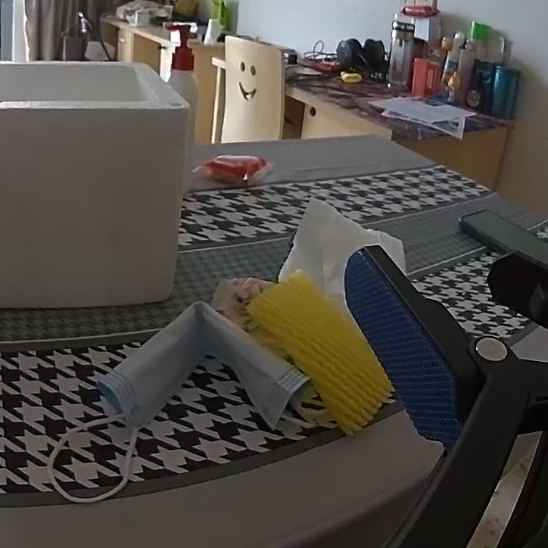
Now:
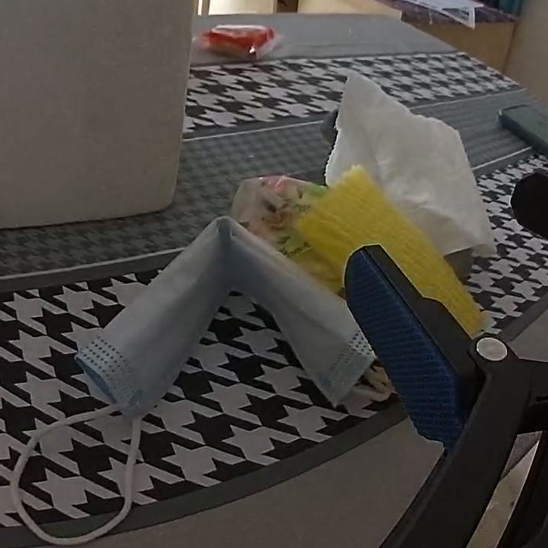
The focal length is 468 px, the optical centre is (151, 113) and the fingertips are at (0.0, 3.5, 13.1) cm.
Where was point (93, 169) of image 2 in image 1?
[112, 268]
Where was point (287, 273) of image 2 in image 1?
[244, 342]
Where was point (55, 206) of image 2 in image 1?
[84, 293]
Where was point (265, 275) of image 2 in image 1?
[229, 342]
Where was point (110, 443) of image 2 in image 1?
[115, 443]
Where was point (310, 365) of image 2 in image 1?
[258, 404]
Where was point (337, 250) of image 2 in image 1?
[283, 329]
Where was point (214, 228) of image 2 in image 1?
[192, 308]
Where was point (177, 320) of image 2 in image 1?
[164, 364]
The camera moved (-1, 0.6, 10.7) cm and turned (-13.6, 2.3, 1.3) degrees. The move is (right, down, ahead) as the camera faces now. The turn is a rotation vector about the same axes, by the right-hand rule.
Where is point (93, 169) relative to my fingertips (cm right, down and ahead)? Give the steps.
Match in image 1: (112, 268)
Lens distortion: too large to triangulate
Depth ≈ 24.0 cm
Right of the camera = (x - centre x) * depth / focal length = (93 - 151) * 24.0 / 468 = -3.0 cm
Down from the camera = (y - centre y) * depth / focal length = (169 - 113) * 24.0 / 468 = 2.9 cm
From the fingertips = (right, down, depth) - fingertips = (-3.0, 2.9, 24.0) - (0.0, 3.5, 13.1) = (-3.0, -0.6, 10.9) cm
Between the fingers? no
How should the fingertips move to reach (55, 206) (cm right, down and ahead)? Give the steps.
Match in image 1: (84, 293)
Lens distortion: too large to triangulate
Depth ≈ 24.6 cm
Right of the camera ≈ -5.2 cm
Down from the camera ≈ 5.0 cm
From the fingertips = (right, down, depth) - fingertips = (-5.2, 5.0, 24.6) - (0.0, 3.5, 13.1) = (-5.2, 1.5, 11.5) cm
Between the fingers? no
